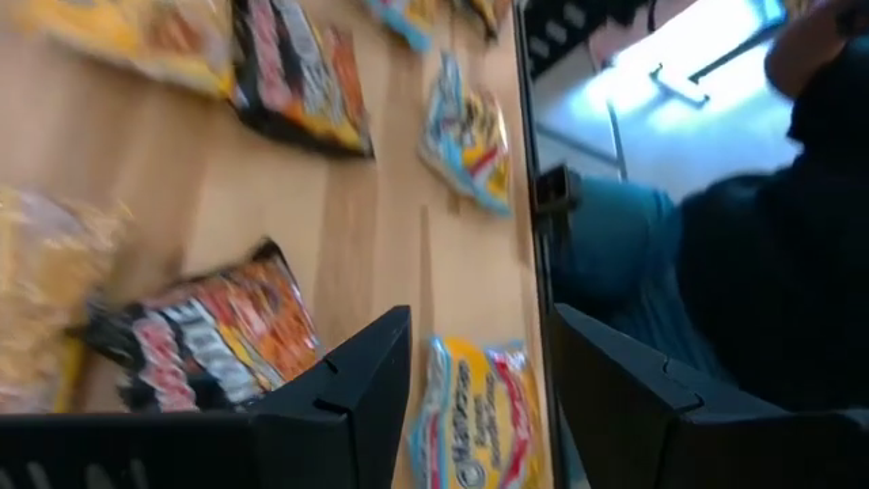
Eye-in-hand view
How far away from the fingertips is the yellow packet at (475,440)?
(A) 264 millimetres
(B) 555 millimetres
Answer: (A) 264 millimetres
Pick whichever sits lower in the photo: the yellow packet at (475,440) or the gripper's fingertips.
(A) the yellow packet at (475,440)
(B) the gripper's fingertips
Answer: (A) the yellow packet at (475,440)
